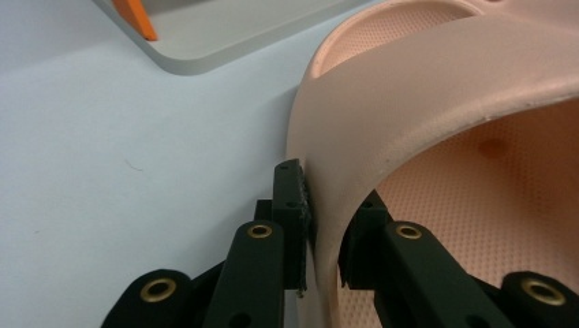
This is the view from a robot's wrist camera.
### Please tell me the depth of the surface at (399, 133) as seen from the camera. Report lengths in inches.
Looks like 2.7 in.

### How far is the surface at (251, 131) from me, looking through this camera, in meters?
Around 0.169 m.

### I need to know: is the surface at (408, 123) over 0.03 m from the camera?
yes

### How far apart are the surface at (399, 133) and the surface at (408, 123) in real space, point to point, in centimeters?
That's roughly 0.3 cm.

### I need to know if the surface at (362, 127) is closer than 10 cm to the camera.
yes

